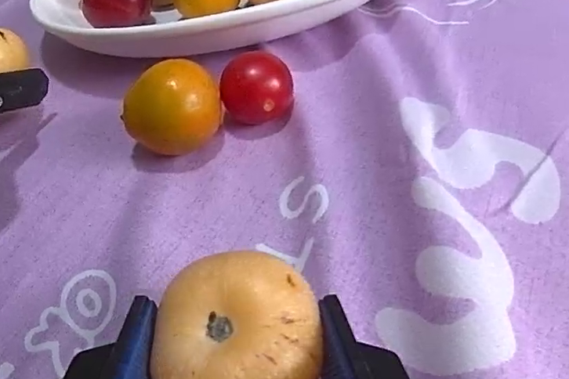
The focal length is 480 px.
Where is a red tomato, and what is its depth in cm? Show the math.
Pixel: (256, 83)
Opposite edges: (249, 53), (263, 122)
Span in pixels = sqrt((263 - 249)**2 + (122 - 53)**2) = 70 px
Real span ~ 3.0 cm
Depth = focal length * real span / span in pixels = 480 * 3.0 / 70 = 20.6 cm
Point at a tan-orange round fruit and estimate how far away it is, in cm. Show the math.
Pixel: (239, 341)
Opposite edges: (153, 342), (322, 342)
Span in pixels = 322 - 153 = 169 px
Real span ~ 3.8 cm
Depth = focal length * real span / span in pixels = 480 * 3.8 / 169 = 10.8 cm
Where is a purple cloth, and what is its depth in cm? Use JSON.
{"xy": [552, 175], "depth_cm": 16.0}
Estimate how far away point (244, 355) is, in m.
0.10
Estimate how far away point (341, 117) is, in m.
0.20
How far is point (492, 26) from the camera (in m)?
0.23
